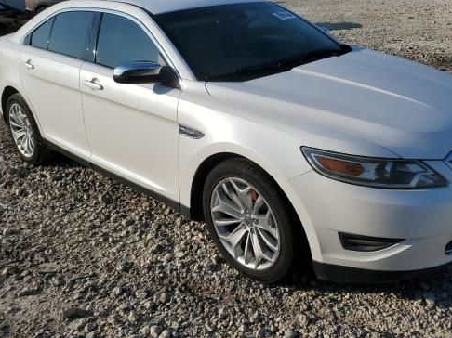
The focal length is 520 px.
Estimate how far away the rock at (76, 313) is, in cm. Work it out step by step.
Edge pixels: (61, 316), (91, 311)
Physical size ≈ 17.1 cm
Size in the image = √((91 − 61)² + (316 − 311)²) = 30 px
Distance = focal length × physical size ÷ size in the image = 520 × 17.1 ÷ 30 = 296.4 cm
